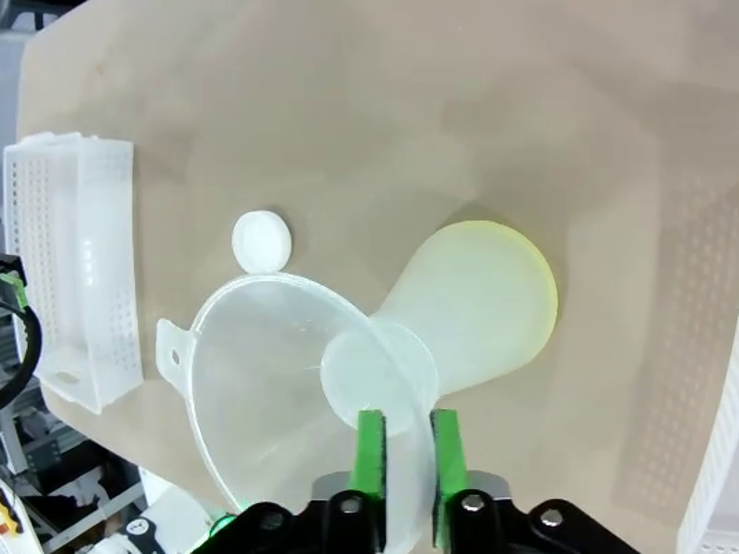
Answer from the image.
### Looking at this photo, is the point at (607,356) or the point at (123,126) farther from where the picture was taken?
The point at (123,126).

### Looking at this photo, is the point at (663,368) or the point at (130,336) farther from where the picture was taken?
The point at (130,336).

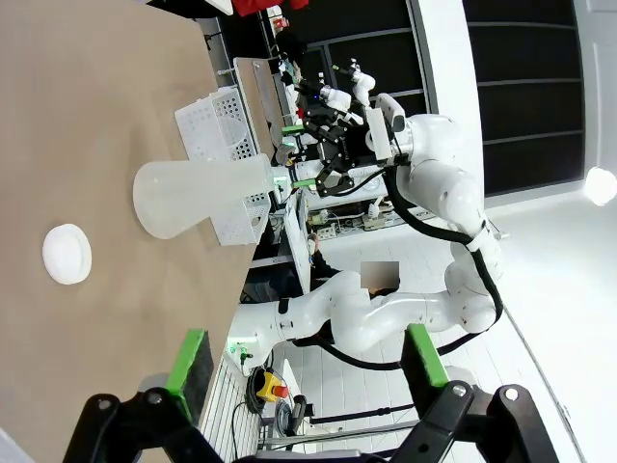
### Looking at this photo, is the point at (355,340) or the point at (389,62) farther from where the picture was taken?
The point at (389,62).

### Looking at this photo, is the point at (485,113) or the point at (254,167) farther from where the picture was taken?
The point at (485,113).

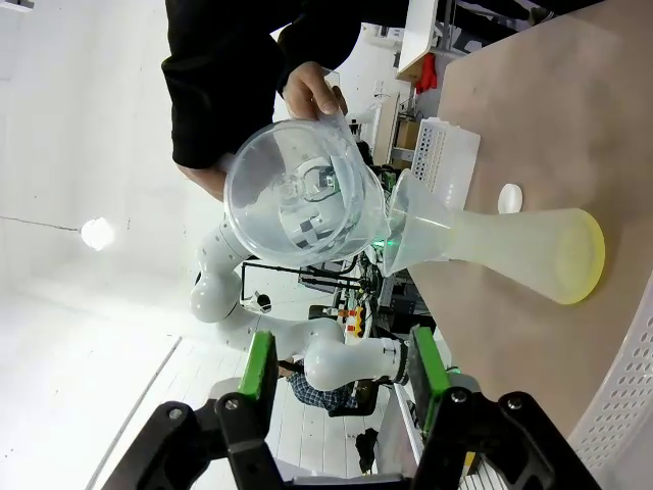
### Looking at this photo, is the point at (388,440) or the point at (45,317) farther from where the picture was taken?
The point at (45,317).

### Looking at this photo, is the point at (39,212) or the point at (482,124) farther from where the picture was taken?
The point at (39,212).

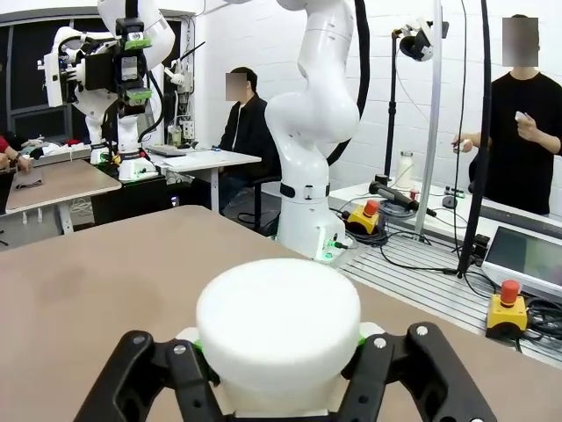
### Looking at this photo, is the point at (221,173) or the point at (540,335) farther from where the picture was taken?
The point at (221,173).

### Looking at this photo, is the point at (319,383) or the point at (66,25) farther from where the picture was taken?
The point at (66,25).

